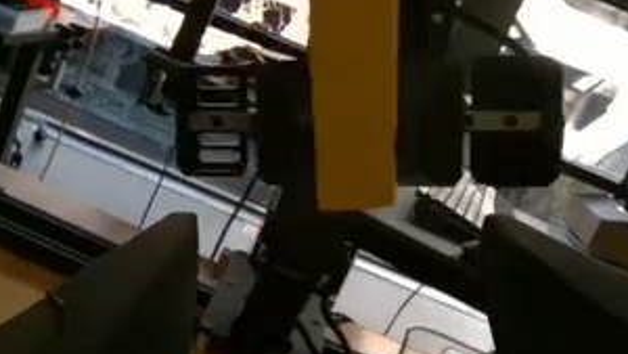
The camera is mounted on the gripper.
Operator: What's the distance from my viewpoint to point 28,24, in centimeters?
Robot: 198.6 centimeters.
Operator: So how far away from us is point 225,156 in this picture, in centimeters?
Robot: 35.2 centimeters.
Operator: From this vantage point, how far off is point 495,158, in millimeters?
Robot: 340 millimeters.
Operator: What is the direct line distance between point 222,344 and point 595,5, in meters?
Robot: 3.178 meters.
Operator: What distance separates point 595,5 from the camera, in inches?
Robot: 131.0 inches.
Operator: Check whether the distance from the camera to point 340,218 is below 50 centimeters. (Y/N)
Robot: N.
